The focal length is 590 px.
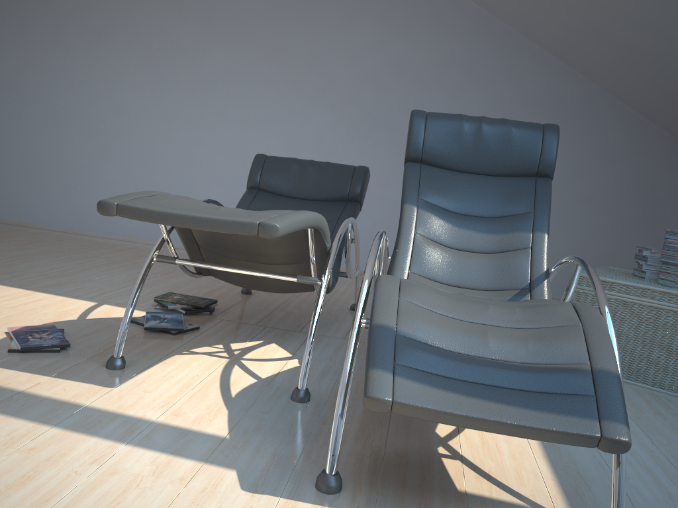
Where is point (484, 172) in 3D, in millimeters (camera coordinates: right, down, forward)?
(715, -402, 2890)

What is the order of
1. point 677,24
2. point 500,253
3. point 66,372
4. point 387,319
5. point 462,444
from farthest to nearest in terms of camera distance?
point 677,24 → point 500,253 → point 66,372 → point 462,444 → point 387,319

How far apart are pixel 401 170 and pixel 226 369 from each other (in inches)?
128

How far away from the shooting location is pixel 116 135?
5688mm

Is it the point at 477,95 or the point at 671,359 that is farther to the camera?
the point at 477,95

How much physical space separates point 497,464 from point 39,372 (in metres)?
1.68

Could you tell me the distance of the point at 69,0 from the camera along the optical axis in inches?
221

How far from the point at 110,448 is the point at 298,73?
4.29 m

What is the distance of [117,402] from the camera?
2020 mm

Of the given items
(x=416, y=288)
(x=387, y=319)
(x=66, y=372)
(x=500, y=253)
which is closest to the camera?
(x=387, y=319)

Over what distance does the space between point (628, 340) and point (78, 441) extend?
8.52 ft

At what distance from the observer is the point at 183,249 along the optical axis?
224 inches

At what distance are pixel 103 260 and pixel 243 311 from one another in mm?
1699

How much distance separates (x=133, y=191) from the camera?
5.72 meters

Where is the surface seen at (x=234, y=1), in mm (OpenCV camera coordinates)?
(-955, -2314, 5380)

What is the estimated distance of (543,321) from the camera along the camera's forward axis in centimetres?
174

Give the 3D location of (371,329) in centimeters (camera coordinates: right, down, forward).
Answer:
(9, 21, 163)

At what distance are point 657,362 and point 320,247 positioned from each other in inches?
70.8

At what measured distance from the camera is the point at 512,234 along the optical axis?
266cm

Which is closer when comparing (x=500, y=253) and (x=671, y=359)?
(x=500, y=253)

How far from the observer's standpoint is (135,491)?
58.9 inches

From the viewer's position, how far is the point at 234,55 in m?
5.43

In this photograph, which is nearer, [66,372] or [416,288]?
[416,288]
